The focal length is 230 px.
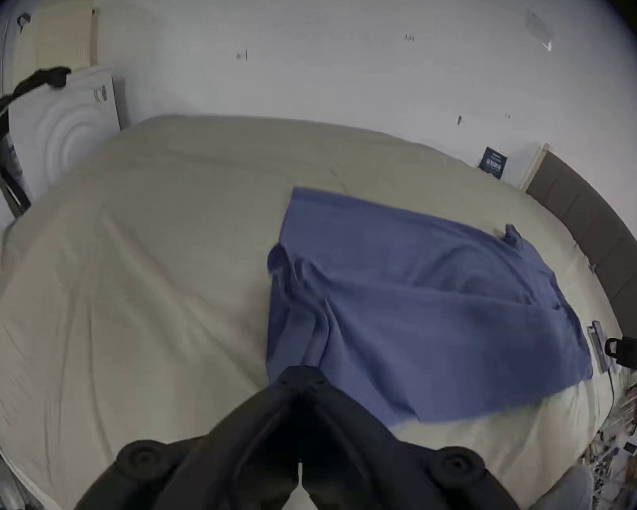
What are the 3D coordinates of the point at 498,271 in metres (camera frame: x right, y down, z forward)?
(0.310, 0.021, 0.312)

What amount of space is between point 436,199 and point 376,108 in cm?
62.0

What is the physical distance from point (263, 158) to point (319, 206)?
19.5 centimetres

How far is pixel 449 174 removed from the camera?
2.058ft

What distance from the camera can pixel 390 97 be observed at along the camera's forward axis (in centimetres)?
78.7

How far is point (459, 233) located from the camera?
361mm

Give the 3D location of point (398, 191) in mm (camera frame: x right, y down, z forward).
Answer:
(160, -128, 428)

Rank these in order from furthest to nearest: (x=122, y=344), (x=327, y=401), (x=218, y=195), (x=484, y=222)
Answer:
(x=484, y=222) → (x=218, y=195) → (x=122, y=344) → (x=327, y=401)

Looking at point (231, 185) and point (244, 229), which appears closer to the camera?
point (244, 229)

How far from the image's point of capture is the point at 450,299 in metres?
0.24

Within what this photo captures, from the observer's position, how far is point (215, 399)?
14.2 cm

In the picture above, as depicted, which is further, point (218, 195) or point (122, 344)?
point (218, 195)

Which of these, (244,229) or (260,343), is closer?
(260,343)

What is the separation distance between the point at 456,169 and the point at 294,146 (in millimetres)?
604

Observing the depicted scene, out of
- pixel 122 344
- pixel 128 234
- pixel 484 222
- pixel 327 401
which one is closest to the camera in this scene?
pixel 327 401

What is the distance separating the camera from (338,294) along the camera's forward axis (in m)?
0.22

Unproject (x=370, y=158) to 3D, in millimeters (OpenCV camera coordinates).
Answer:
(134, -248, 544)

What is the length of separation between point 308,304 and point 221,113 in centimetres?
99.9

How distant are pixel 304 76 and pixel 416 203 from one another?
74.0 centimetres

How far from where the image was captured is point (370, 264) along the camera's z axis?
26.5 cm

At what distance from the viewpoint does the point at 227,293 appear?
0.21m

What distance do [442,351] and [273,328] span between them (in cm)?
17.3

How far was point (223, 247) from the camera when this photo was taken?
248 mm
